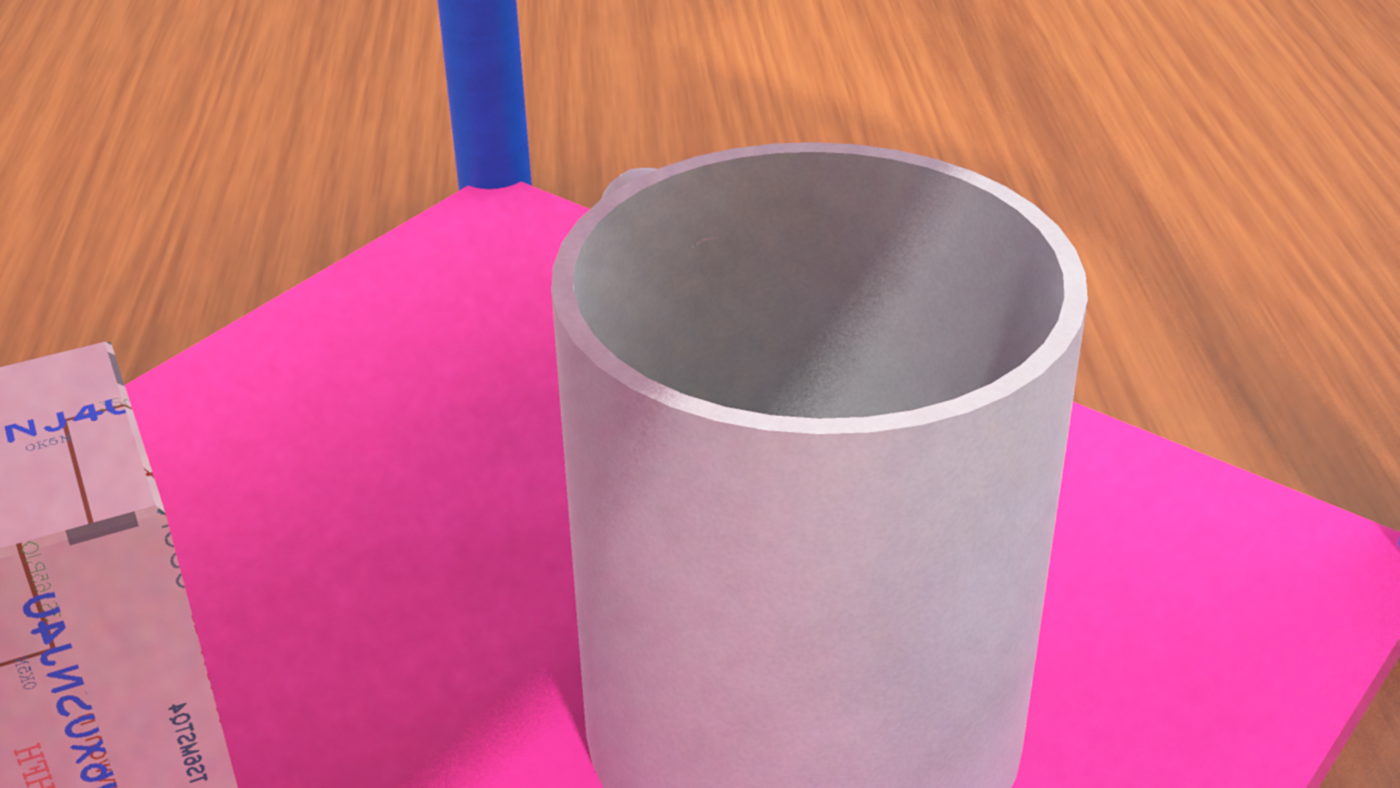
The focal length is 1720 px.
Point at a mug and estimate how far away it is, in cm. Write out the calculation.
Position in the image: (812, 531)
Opposite edges: (565, 465), (1063, 465)
Size in pixels = 1063 - 565 = 498 px
Actual size: about 6.9 cm
Distance = focal length * actual size / size in pixels = 1720 * 6.9 / 498 = 23.8 cm
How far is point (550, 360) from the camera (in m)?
0.37
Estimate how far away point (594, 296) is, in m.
0.25
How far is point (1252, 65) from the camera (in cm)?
50.4
